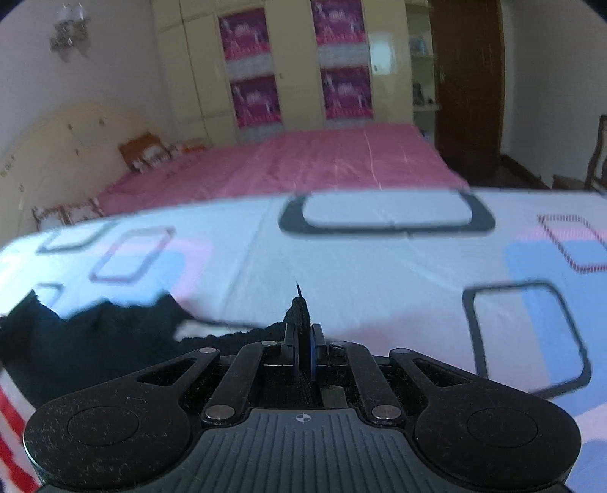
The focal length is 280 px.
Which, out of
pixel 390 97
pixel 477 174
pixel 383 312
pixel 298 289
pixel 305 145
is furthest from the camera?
pixel 477 174

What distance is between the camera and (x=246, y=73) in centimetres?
190.2

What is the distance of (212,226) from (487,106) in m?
3.163

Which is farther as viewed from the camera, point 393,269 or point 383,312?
point 393,269

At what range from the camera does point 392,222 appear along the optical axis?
0.305 meters

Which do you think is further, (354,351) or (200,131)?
(200,131)

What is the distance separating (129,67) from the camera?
1.446 meters

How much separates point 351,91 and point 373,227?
2146mm

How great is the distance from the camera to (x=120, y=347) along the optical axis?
196 millimetres

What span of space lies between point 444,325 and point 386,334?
0.150 feet

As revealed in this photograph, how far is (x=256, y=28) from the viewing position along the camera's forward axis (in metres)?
1.646

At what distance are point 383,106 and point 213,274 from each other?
7.506 ft

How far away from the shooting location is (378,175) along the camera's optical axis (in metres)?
0.989

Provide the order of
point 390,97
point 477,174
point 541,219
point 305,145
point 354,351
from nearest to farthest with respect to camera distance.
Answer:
point 354,351 < point 541,219 < point 305,145 < point 390,97 < point 477,174

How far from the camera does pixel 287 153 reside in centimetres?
132.4

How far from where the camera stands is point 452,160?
2.438 meters

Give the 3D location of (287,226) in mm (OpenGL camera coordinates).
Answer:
(-20, 42, -322)

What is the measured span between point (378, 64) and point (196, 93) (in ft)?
5.061

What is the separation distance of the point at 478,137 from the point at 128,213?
316.5 centimetres

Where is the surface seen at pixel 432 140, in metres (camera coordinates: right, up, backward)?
(1.274, 1.223, -2.436)

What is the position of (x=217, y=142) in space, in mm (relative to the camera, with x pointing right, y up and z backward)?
(-784, 1077, -2295)

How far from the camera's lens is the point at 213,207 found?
0.397 m

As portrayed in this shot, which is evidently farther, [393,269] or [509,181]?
[509,181]
